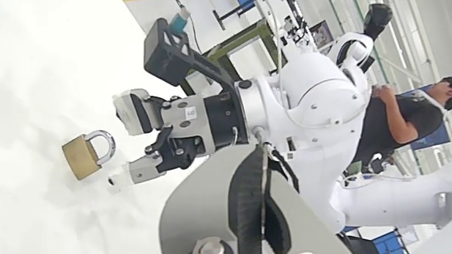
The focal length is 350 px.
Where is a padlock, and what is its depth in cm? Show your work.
Location: (80, 155)
Edge pixels: (82, 136), (100, 168)
Size in the image = sqrt((100 - 82)**2 + (168 - 136)**2) = 37 px
Actual size ~ 4.1 cm
Distance from the camera = focal length * actual size / size in the image = 350 * 4.1 / 37 = 38.8 cm
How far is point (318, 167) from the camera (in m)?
0.442
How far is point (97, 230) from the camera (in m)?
0.401
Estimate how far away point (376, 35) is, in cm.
266.1
